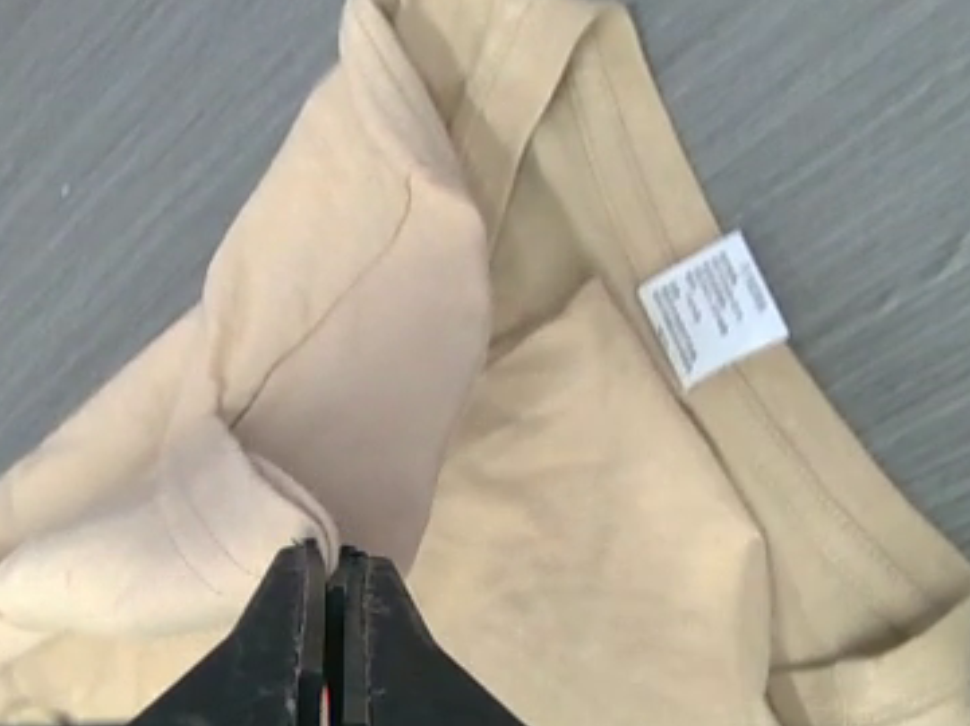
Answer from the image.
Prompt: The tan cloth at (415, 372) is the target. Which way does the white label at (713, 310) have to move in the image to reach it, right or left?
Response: left

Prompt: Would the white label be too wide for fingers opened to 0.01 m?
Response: yes

